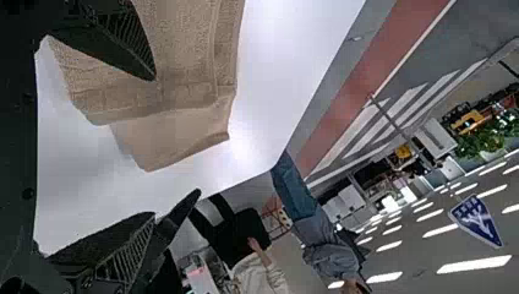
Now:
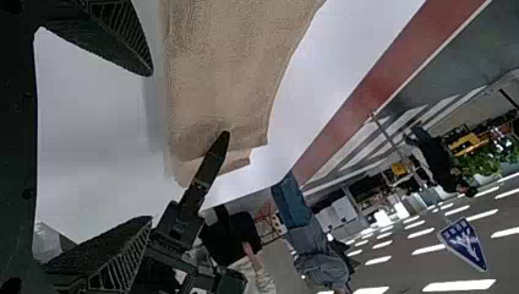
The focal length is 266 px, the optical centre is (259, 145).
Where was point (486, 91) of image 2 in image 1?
[487, 64]
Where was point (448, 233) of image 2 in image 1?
[459, 211]
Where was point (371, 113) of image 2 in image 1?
[370, 95]
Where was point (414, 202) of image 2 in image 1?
[420, 185]
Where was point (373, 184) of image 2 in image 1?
[379, 170]
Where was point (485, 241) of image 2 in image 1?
[496, 218]
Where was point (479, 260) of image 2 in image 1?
[493, 236]
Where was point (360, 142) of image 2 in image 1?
[361, 127]
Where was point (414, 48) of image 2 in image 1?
[409, 21]
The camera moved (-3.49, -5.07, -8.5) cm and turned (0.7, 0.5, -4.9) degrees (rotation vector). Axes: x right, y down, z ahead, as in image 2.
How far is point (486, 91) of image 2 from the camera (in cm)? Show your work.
In image 1: (487, 64)
Lens distortion: small
Corrected for the turn = (487, 64) rotated by (-0.7, -0.5, 4.9) degrees = (488, 88)
Disparity in y = 88 - 91 = -3 px, too small to triangulate
Depth by eye ≈ 534.8 cm
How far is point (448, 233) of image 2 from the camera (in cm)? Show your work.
In image 1: (459, 211)
Lens distortion: small
Corrected for the turn = (459, 211) rotated by (-0.7, -0.5, 4.9) degrees = (450, 231)
Disparity in x = 450 - 448 = 2 px, too small to triangulate
Depth by eye ≈ 274.8 cm
